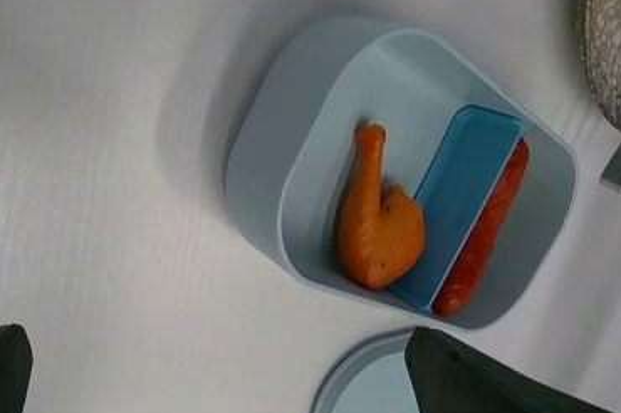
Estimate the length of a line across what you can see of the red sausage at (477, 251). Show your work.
True size ≈ 8.8 cm
Edge pixels: (446, 314), (528, 149)
Apparent size = √((528 - 446)² + (314 - 149)²) = 184 px
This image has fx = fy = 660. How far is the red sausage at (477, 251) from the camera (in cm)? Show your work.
Distance from the camera = focal length · true size / apparent size = 660 · 8.8 / 184 = 31.6 cm
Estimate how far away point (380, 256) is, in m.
0.285
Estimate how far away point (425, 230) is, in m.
0.315
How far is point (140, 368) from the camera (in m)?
0.275
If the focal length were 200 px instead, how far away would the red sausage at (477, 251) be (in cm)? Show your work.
Distance from the camera = focal length · true size / apparent size = 200 · 8.8 / 184 = 9.6 cm
